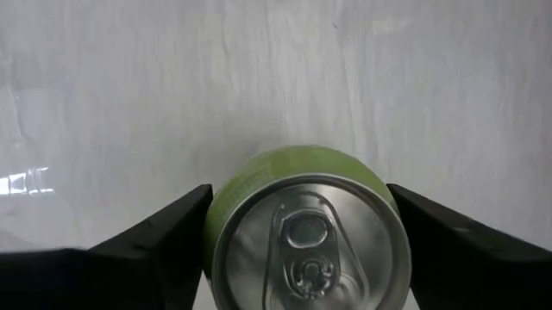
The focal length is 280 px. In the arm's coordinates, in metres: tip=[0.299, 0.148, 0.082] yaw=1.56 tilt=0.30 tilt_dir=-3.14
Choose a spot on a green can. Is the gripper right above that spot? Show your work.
Green can: at (304, 226)
Spot straight below the gripper: (303, 203)
Error right in the image ≈ -0.003 m
Error up in the image ≈ 0.000 m
Image right, in the arm's axes = (cos(yaw), sin(yaw)) = (cos(1.56), sin(1.56)) = (0.011, 1.000)
Image up, in the arm's axes = (-sin(yaw), cos(yaw)) = (-1.000, 0.011)
Move = error right · image right + error up · image up = -0.003 · (0.011, 1.000) + 0.000 · (-1.000, 0.011) = (0.000, -0.003) m
Target = tip + move = (0.299, 0.148) + (0.000, -0.003) = (0.299, 0.145) m
Length of the move = √(0.000² + (-0.003)²) = 0.003 m
Lined up (within 0.02 m)? 0.003 < 0.02, so yes
